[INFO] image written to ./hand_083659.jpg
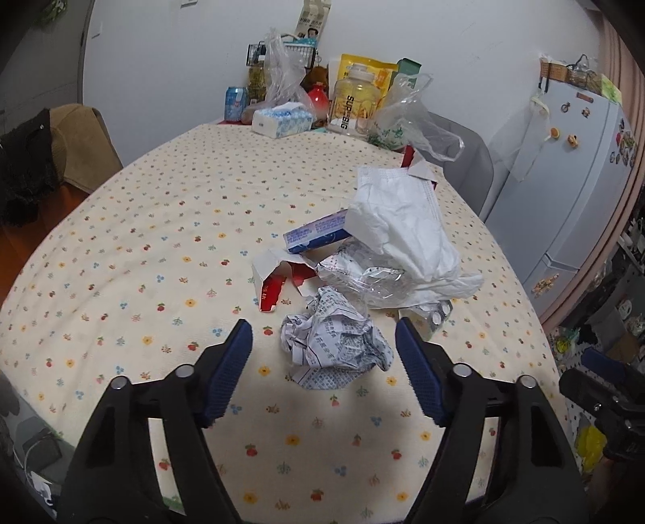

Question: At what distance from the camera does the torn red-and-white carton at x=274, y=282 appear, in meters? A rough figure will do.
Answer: 0.20

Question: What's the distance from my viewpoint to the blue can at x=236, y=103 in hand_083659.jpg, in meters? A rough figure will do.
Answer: 0.59

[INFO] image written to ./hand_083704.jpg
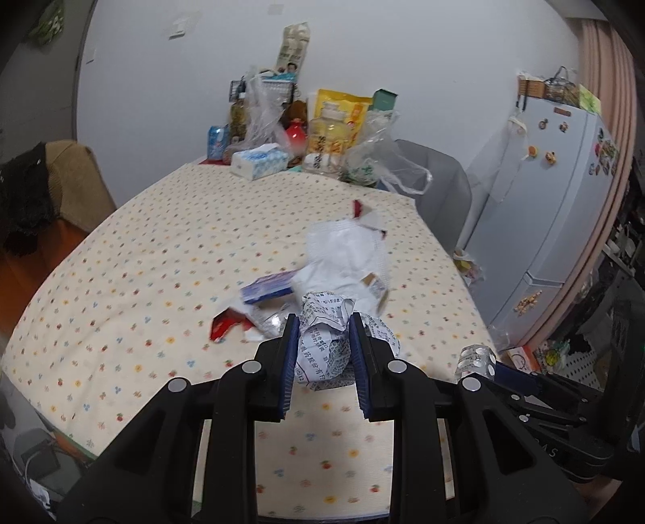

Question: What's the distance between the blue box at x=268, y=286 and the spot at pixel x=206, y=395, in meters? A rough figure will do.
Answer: 0.17

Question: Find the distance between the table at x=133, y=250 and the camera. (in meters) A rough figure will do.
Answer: 0.30

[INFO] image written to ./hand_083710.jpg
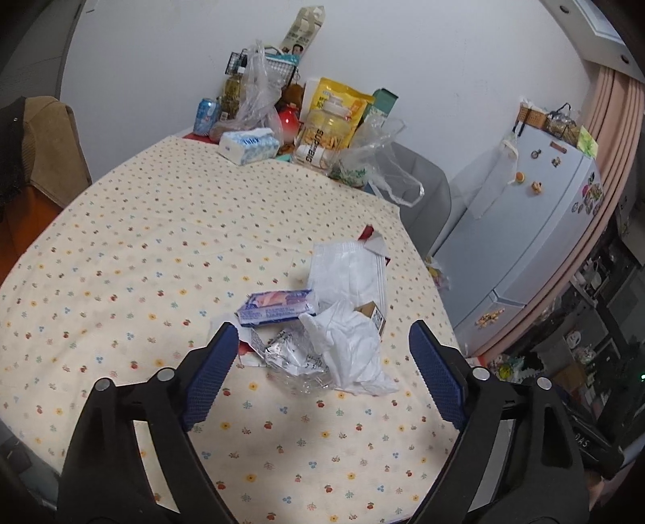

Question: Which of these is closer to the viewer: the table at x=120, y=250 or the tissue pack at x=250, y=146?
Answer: table

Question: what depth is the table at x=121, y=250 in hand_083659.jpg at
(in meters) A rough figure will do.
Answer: 0.19

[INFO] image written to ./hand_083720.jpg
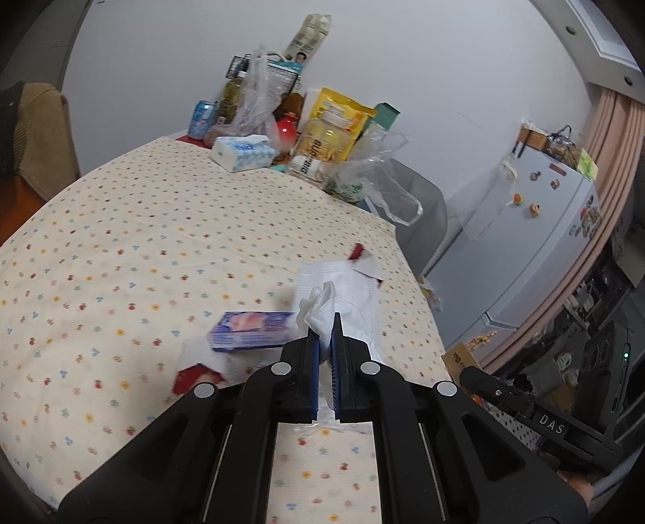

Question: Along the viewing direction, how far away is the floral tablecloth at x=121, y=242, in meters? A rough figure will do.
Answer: 0.23

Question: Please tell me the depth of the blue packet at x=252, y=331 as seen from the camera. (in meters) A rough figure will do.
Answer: 0.18

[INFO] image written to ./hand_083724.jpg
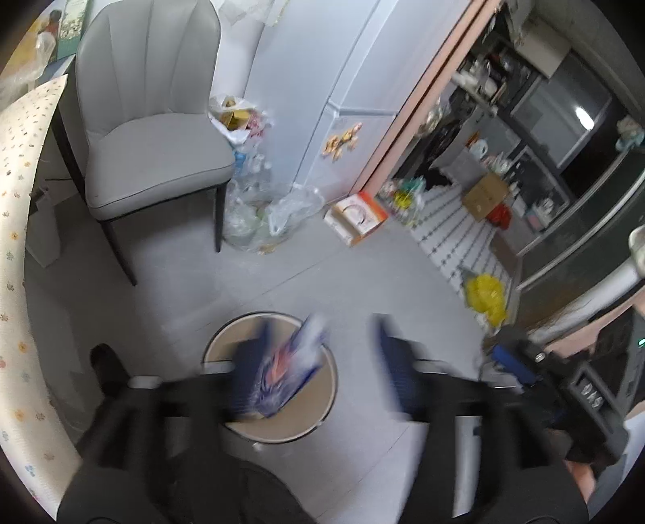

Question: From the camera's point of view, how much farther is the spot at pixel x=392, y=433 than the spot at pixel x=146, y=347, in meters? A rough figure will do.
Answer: 0.14

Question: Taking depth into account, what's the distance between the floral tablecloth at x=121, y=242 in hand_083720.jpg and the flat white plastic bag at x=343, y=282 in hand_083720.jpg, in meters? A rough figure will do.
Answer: 0.27

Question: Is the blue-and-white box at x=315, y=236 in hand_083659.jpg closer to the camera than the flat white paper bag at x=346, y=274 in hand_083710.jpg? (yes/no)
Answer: yes

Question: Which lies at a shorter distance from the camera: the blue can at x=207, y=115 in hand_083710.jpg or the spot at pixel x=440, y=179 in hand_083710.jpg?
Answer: blue can at x=207, y=115 in hand_083710.jpg

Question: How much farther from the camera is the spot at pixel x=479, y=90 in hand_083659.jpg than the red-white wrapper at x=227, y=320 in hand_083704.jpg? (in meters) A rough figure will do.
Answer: 0.57

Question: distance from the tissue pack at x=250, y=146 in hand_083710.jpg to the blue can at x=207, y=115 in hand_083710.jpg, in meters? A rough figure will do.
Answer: 0.23

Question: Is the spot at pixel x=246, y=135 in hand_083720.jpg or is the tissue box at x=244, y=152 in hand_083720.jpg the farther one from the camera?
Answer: spot at pixel x=246, y=135 in hand_083720.jpg

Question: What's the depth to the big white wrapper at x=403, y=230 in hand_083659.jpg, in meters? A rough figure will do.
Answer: 0.16

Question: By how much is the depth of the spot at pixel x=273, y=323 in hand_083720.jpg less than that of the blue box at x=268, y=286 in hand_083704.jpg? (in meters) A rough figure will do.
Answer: 0.04

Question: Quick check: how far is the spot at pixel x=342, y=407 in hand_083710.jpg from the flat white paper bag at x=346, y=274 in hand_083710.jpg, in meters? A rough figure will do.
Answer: 0.15

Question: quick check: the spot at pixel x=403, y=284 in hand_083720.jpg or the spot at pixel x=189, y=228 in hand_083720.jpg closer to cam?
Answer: spot at pixel x=189, y=228 in hand_083720.jpg

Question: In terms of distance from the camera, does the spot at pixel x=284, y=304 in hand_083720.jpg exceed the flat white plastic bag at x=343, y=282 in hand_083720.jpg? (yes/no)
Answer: yes

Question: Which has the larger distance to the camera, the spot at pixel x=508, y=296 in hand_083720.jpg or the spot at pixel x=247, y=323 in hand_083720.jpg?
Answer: spot at pixel x=508, y=296 in hand_083720.jpg

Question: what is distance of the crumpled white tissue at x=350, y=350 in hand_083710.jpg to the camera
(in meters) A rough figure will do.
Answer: 0.19

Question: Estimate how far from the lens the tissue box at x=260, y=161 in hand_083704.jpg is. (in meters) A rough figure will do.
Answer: 0.57

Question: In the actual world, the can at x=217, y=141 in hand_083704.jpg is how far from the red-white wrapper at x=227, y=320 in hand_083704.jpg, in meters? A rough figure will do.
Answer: 0.65

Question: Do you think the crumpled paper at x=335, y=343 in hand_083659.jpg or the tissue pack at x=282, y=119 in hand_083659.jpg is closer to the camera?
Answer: crumpled paper

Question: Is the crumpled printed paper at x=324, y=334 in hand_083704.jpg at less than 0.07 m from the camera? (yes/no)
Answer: no

